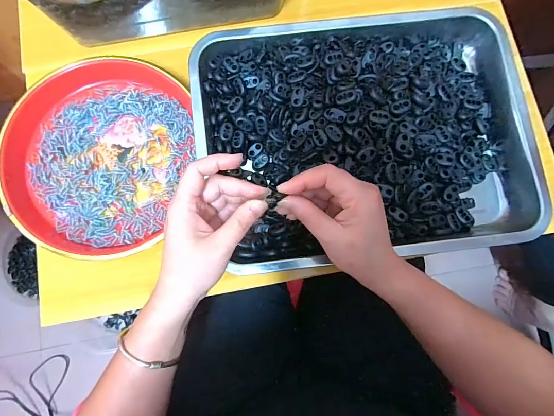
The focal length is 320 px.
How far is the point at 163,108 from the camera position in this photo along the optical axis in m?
0.363

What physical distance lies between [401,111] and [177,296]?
28.0cm

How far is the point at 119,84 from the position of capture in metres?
0.373

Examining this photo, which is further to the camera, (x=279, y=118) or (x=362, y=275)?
(x=279, y=118)

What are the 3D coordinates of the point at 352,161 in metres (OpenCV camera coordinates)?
(0.076, -0.047, 0.326)

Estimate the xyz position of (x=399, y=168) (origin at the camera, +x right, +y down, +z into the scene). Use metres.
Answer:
(0.123, -0.040, 0.328)

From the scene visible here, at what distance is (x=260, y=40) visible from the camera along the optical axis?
0.372 metres

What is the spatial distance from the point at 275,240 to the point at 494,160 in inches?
10.61

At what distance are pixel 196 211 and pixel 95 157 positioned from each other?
0.606ft

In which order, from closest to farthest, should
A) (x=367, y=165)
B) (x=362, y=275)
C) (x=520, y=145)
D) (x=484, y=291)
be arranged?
1. (x=362, y=275)
2. (x=367, y=165)
3. (x=520, y=145)
4. (x=484, y=291)

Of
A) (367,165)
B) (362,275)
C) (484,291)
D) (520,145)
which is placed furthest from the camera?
(484,291)

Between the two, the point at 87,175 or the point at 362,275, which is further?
the point at 87,175

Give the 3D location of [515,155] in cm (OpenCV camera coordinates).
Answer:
(26.5, -5.9, 36.9)

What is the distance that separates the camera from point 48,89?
1.152 ft

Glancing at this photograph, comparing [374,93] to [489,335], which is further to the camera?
[374,93]

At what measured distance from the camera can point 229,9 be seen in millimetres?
385

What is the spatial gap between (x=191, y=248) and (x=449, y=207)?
0.279 meters

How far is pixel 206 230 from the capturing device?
0.835ft

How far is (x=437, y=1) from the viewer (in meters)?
0.496

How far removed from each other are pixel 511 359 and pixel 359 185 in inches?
8.16

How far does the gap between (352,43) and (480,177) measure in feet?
0.694

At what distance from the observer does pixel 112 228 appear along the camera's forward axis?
1.101 ft

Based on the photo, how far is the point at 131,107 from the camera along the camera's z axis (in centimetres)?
36.1
